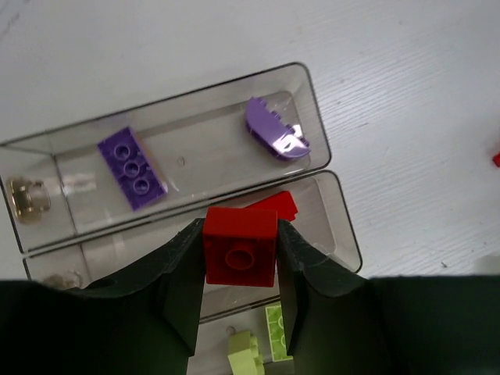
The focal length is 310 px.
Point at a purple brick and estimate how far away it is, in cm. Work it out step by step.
Location: (139, 183)
Edges: (112, 134), (152, 202)
Apparent span = √((152 - 112)² + (202 - 134)²) = 79 px
Real span ≈ 6.4 cm
Distance = focal length × real span / apparent span = 310 × 6.4 / 79 = 25.1 cm
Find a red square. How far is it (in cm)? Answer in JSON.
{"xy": [238, 234], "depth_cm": 12.5}
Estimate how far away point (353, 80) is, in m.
0.275
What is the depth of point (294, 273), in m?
0.081
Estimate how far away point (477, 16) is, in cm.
27.6
